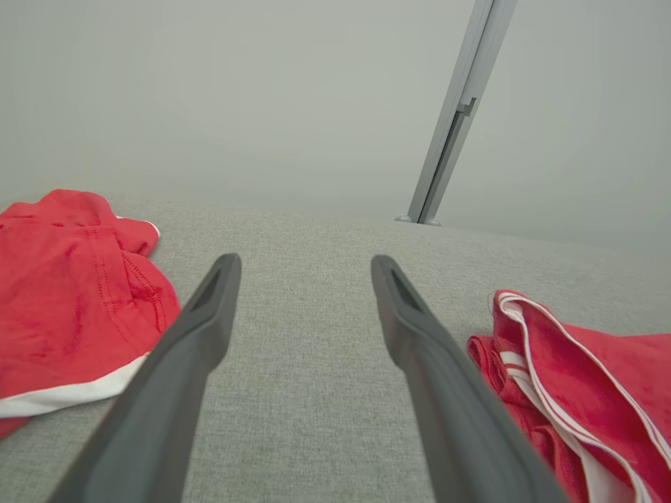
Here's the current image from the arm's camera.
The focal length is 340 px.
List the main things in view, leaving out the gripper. red and white fabric items, metal post
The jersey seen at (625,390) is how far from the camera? 22.1 centimeters
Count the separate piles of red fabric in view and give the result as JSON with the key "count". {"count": 2}
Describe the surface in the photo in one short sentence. It is a flat, grey, finely speckled surface in front of a pale wall.
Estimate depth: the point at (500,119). 67.8 centimeters
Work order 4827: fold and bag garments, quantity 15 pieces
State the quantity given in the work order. 15 pieces
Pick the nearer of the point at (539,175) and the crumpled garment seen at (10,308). The crumpled garment seen at (10,308)
